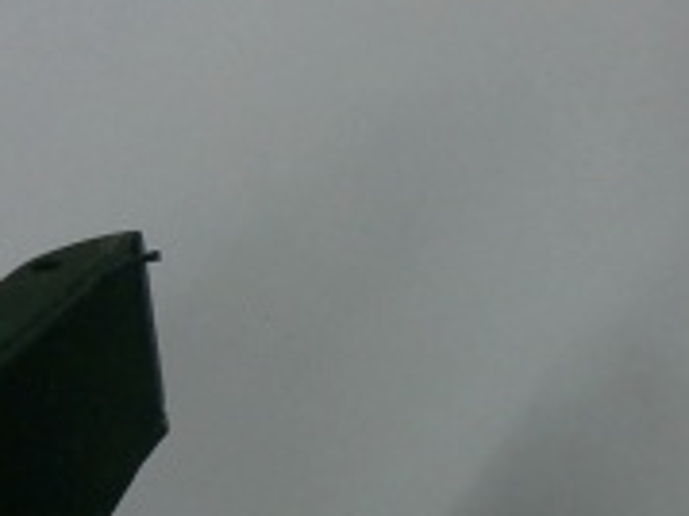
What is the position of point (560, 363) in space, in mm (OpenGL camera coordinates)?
(44, -22, -167)

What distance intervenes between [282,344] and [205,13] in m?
0.113

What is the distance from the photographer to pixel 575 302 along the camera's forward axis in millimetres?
174

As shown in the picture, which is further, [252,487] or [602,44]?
[602,44]

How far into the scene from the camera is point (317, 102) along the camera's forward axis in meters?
0.220

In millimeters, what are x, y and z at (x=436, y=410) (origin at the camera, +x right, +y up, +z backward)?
(19, -30, -168)

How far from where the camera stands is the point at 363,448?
0.550ft

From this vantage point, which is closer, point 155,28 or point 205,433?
point 205,433

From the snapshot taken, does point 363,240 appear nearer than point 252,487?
No

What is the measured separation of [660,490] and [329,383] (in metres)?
0.069

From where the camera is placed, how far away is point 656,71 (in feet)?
0.663

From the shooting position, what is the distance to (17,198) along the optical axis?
222 mm

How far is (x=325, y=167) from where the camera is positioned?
20.7cm

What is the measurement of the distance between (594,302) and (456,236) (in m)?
0.035

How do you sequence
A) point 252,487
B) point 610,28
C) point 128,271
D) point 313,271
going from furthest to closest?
point 610,28, point 313,271, point 252,487, point 128,271

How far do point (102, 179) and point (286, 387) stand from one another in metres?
0.079

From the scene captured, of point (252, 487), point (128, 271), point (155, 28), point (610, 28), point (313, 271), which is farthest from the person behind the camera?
point (155, 28)

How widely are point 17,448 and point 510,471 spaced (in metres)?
0.105

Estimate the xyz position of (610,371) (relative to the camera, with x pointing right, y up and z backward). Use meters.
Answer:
(0.054, -0.023, -0.164)

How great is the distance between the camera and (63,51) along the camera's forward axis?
249 mm

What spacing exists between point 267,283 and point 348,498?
5.3 centimetres

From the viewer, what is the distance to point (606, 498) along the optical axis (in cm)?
15.2

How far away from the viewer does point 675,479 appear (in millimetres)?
151
